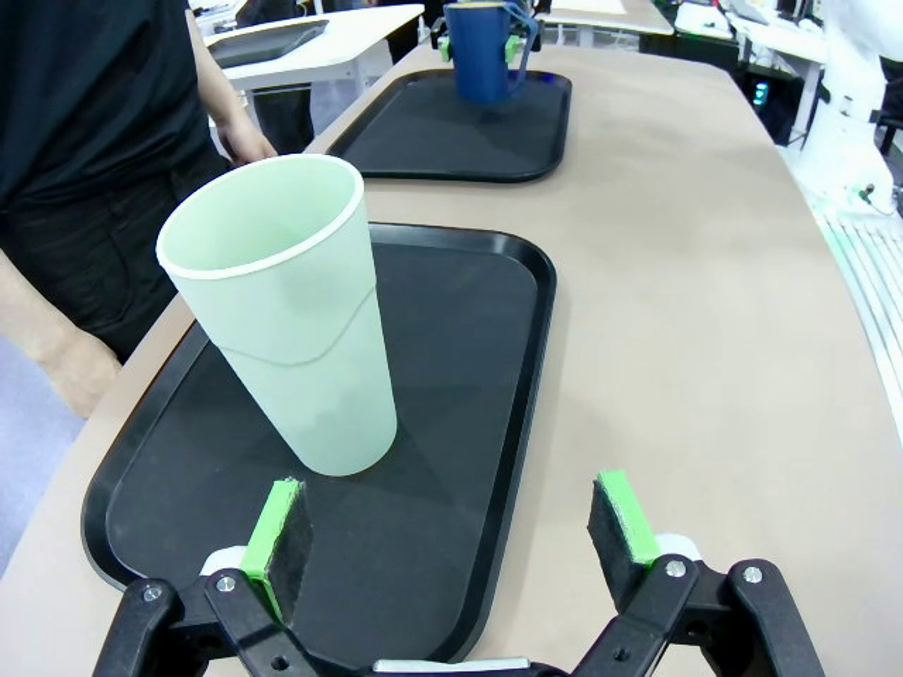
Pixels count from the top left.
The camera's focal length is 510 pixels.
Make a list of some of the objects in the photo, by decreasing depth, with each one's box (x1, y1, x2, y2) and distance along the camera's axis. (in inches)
- black tray: [327, 69, 571, 182]; 23.4 in
- black tray: [82, 224, 556, 669]; 9.9 in
- light green cup: [157, 155, 396, 475]; 8.2 in

